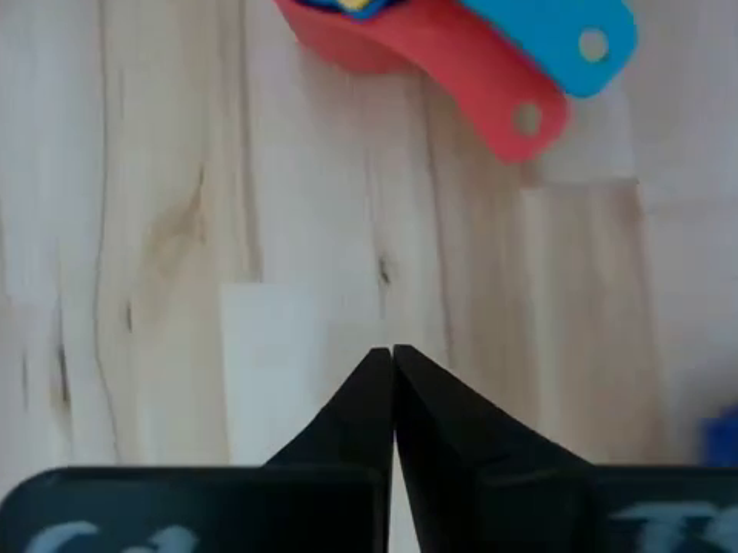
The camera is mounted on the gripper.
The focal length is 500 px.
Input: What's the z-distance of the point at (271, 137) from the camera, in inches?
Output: About 8.5 in.
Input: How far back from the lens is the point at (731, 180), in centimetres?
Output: About 19.3 cm.
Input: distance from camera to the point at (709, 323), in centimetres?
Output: About 19.1 cm.
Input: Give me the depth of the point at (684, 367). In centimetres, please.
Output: About 19.1 cm.
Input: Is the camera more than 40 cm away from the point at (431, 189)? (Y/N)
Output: N.
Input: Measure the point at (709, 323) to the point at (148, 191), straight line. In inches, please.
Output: About 9.3 in.
